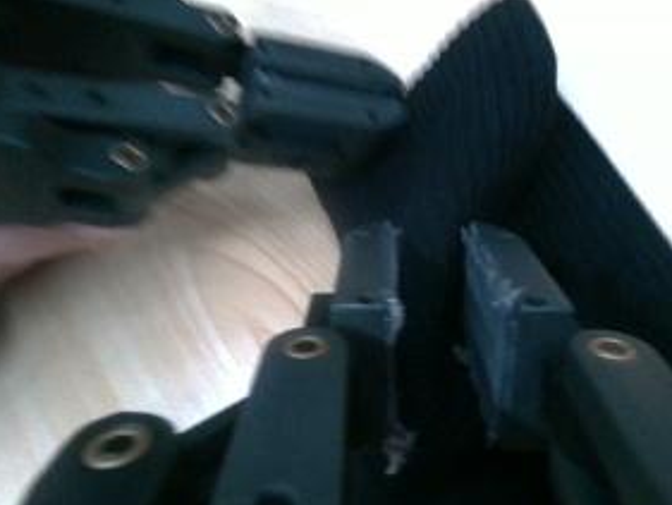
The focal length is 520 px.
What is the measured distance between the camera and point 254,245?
0.167m

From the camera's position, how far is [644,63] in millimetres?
136

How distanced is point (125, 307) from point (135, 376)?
2.5 cm

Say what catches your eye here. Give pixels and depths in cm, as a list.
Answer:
- cloth (493,137): 10.2 cm

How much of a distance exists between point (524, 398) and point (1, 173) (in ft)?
0.307

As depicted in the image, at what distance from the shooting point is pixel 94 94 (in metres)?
0.102

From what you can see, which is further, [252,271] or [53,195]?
[252,271]

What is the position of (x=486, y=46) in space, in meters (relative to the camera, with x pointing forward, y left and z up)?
(0.104, -0.031, 0.043)

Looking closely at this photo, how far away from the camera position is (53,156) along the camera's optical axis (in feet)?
0.309

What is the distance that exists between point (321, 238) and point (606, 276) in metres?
0.082

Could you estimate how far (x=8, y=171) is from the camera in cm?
9.3

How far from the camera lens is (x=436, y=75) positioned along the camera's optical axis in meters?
0.113

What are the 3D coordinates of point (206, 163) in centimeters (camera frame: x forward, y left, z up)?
(11.4, 2.7, 1.9)

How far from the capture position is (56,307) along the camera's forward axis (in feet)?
0.634

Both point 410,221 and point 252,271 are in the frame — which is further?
point 252,271

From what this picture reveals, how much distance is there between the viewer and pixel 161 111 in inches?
4.18

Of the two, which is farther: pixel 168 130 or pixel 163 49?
pixel 163 49

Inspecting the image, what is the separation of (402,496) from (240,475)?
50 millimetres
